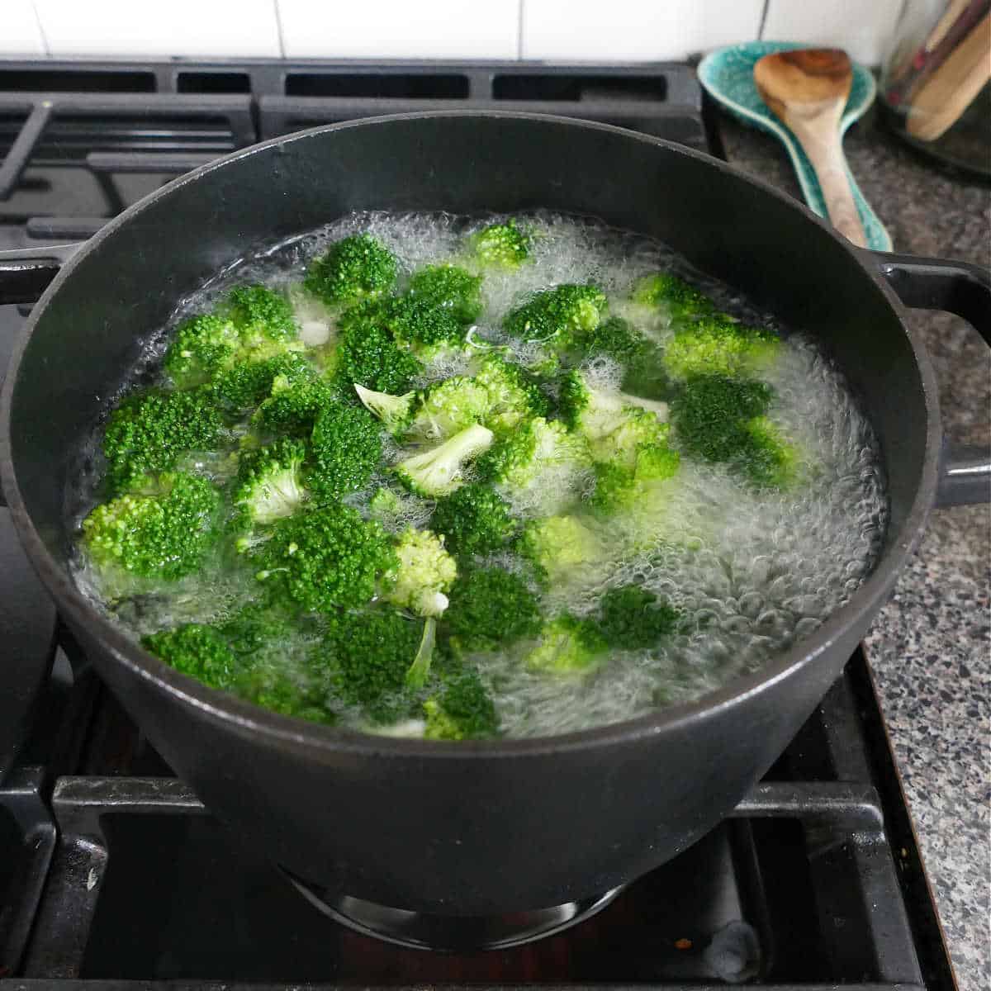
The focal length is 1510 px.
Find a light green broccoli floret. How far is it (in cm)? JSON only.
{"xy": [153, 528], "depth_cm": 48.5}
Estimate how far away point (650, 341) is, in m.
0.561
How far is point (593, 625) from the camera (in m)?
0.471
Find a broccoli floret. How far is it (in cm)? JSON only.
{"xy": [325, 559], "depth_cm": 47.8}
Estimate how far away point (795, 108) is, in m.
0.702
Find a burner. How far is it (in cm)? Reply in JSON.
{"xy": [452, 925], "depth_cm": 50.3}
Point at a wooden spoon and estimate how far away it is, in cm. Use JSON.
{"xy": [814, 120], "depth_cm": 69.7}
